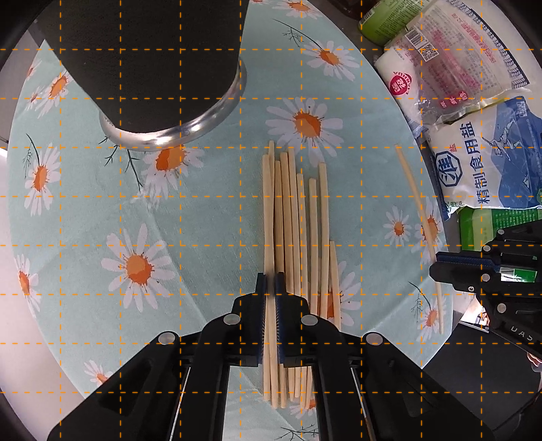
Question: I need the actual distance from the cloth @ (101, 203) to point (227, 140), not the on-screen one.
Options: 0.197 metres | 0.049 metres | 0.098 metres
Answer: 0.098 metres

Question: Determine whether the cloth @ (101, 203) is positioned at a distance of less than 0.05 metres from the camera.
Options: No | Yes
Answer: No

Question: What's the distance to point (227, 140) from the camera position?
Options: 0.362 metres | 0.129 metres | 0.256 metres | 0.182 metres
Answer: 0.129 metres

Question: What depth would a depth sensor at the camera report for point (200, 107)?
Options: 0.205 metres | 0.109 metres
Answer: 0.109 metres

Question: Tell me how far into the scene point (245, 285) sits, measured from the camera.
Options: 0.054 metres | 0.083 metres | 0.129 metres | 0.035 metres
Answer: 0.129 metres

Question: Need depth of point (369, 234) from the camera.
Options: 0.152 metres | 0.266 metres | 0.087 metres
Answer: 0.152 metres

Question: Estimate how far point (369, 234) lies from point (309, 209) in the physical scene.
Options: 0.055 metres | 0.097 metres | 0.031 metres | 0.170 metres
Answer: 0.055 metres

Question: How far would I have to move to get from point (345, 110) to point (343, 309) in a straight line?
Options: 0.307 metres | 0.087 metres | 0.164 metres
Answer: 0.164 metres

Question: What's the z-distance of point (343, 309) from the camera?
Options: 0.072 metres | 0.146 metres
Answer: 0.146 metres

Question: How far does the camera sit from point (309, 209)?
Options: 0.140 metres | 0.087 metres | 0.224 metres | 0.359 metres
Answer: 0.140 metres

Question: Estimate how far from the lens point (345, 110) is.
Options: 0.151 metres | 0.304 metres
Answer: 0.151 metres

